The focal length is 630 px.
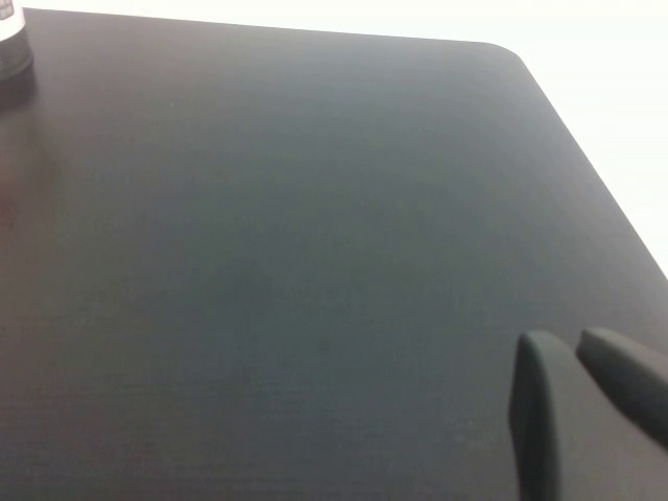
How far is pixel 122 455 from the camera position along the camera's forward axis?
21.8 centimetres

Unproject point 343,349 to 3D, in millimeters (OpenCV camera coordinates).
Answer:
(8, 39, 268)

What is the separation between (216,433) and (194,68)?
11.47 inches

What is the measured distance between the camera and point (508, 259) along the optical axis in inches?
13.22

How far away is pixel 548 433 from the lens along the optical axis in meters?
0.078

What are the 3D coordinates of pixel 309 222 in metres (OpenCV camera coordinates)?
(-0.008, -0.018, 0.329)

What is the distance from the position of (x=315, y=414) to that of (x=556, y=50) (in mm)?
426

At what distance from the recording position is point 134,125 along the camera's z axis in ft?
1.216

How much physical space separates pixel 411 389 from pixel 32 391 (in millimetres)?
144

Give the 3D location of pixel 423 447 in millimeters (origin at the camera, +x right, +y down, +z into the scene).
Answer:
(37, 72, 238)

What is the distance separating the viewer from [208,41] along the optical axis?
1.563 feet

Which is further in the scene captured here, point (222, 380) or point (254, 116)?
point (254, 116)

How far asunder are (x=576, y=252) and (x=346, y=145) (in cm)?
15.0

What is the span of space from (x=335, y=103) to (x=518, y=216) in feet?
0.490

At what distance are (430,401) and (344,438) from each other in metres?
0.042

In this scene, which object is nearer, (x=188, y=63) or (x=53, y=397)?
(x=53, y=397)

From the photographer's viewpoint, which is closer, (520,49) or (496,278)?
(496,278)

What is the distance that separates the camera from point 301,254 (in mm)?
309

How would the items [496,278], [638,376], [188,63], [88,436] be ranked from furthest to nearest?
1. [188,63]
2. [496,278]
3. [88,436]
4. [638,376]

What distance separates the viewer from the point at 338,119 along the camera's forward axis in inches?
16.50

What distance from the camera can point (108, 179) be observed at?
329mm

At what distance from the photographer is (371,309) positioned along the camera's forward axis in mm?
289

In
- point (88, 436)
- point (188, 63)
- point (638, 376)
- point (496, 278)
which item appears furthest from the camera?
point (188, 63)
